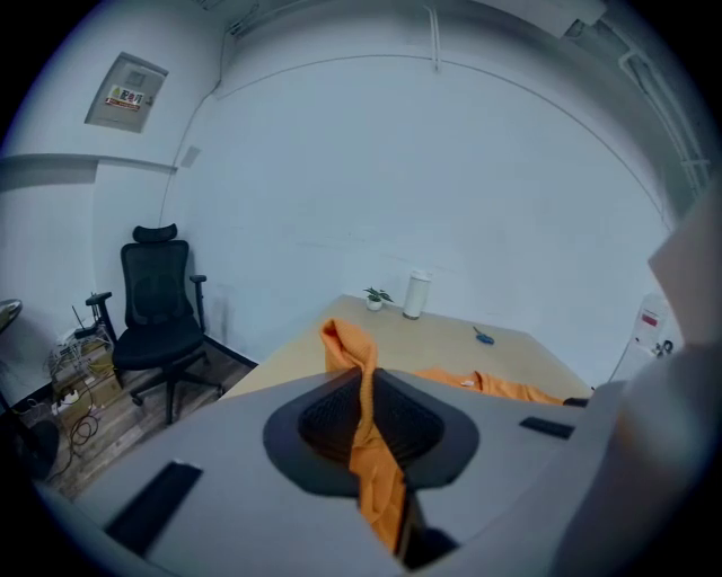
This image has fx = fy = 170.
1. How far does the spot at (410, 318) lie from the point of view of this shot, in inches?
Maybe 26.1 inches.
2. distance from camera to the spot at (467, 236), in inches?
Looks like 25.7 inches.
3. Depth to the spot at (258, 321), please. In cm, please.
Somewhere near 96.1 centimetres.
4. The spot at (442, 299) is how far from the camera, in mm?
736 millimetres.
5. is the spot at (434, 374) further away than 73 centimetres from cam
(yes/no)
No
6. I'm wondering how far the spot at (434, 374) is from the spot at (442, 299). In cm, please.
~47.7 centimetres
